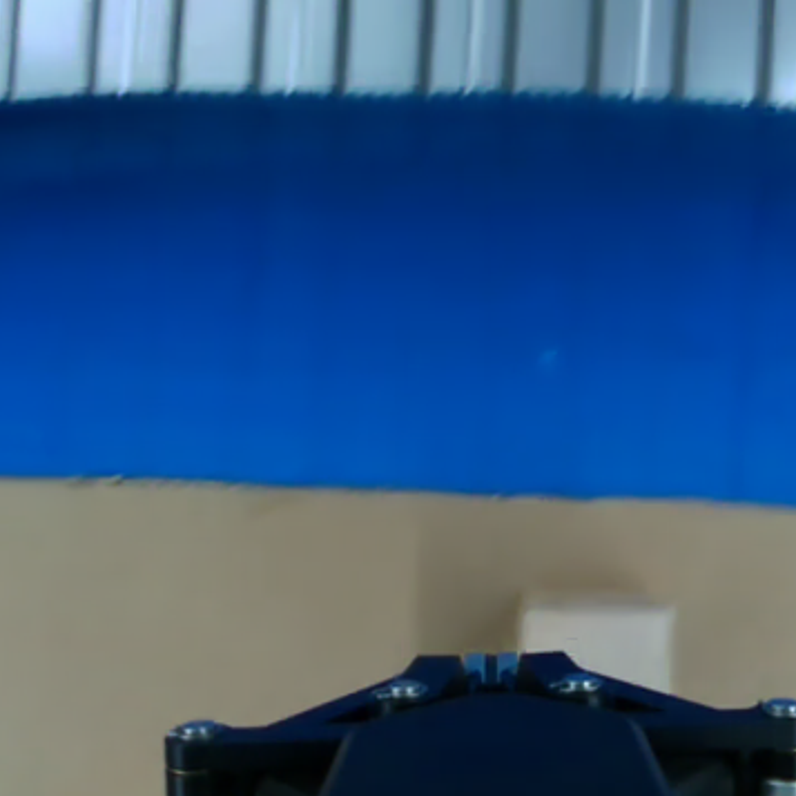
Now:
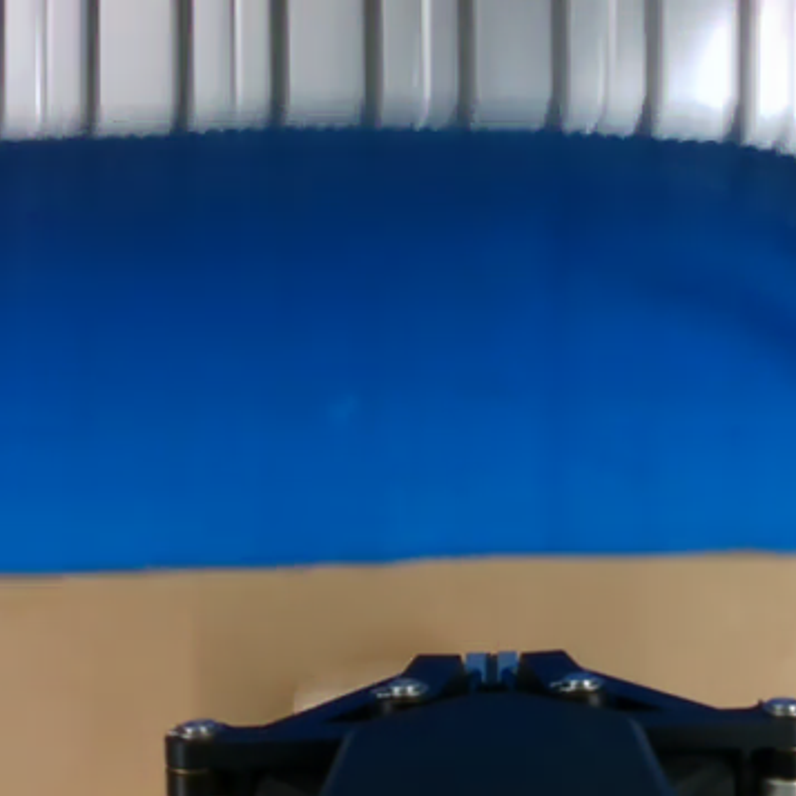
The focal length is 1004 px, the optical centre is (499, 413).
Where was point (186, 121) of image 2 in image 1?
[427, 82]
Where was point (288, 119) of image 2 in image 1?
[518, 87]
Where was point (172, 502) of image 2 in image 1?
[396, 430]
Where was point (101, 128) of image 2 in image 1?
[349, 87]
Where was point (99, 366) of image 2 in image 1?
[338, 305]
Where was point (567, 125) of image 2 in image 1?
[774, 101]
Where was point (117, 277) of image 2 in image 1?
[357, 226]
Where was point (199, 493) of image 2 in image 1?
[420, 423]
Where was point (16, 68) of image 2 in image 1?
[277, 31]
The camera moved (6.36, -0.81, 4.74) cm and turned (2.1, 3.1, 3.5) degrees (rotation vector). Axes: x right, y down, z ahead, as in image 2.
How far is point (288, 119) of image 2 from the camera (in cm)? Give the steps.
Same point in image 1: (518, 87)
Lens distortion: small
Corrected for the turn = (518, 87) rotated by (-2.1, -3.1, -3.5) degrees = (445, 128)
Disparity in x = 445 - 288 = 157 px
Pixels from centre = 445 - 499 = -54 px
Depth = (focal length × move right - pixels from centre × move ahead) / disparity = (1004 × 6.36 - (-54) × 4.74) / 157 = (6385.44 - (-255.96)) / 157 = 6641.4 / 157 = 42.3 cm
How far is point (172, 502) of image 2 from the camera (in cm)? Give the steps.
Same point in image 1: (396, 430)
Lens distortion: small
Corrected for the turn = (396, 430) rotated by (-2.1, -3.1, -3.5) degrees = (343, 475)
Disparity in x = 343 - 172 = 171 px
Pixels from centre = 343 - 499 = -156 px
Depth = (focal length × move right - pixels from centre × move ahead) / disparity = (1004 × 6.36 - (-156) × 4.74) / 171 = (6385.44 - (-739.44)) / 171 = 7124.88 / 171 = 41.7 cm
